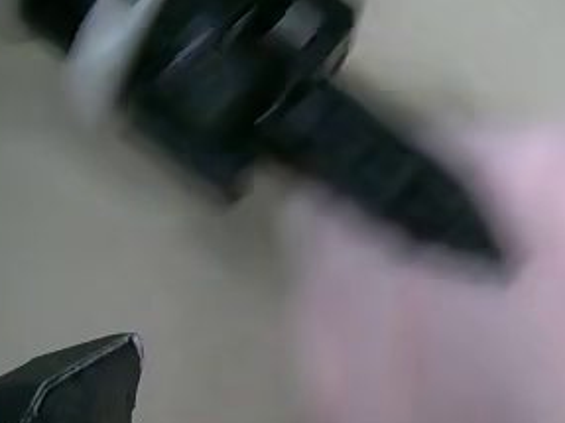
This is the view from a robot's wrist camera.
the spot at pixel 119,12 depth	17.1 cm.
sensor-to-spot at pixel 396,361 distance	21.0 cm.
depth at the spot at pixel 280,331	21.2 cm.
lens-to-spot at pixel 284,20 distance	18.1 cm.
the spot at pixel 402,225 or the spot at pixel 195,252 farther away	The spot at pixel 195,252.
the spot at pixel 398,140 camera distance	18.9 cm.
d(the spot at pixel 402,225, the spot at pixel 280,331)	4.9 cm.
